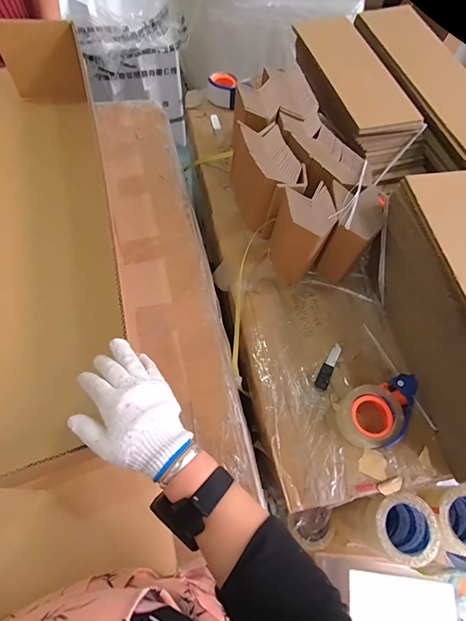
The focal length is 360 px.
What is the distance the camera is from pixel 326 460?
0.64 m

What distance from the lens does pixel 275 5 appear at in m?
1.39

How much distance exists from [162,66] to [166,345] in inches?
60.57

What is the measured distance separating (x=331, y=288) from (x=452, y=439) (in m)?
0.36

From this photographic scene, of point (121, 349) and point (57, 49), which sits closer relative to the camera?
point (121, 349)

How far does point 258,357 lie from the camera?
2.346 ft

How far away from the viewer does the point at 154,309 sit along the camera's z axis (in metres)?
0.69

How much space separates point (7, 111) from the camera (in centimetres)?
89.4

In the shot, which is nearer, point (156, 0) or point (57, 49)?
point (57, 49)

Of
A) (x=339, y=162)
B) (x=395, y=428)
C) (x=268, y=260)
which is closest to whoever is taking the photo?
(x=395, y=428)

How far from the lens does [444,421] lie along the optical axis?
0.65 meters

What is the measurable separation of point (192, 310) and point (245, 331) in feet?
0.40

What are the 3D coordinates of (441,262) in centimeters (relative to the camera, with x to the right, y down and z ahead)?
(32.8, -7.6, 56.1)

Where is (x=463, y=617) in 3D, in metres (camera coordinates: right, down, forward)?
(0.462, 0.615, 0.715)

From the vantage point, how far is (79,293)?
0.74 m

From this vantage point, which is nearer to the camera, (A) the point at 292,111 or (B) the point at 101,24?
(A) the point at 292,111

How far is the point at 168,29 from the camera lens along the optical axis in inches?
60.91

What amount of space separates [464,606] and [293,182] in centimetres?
92.2

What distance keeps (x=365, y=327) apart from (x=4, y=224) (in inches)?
30.08

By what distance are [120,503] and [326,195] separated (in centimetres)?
64.5

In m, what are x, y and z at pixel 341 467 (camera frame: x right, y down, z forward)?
(0.195, 0.281, 0.639)

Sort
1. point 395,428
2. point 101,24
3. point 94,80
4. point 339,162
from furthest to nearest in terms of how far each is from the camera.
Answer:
point 94,80 → point 101,24 → point 339,162 → point 395,428

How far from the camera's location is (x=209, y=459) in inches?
15.44
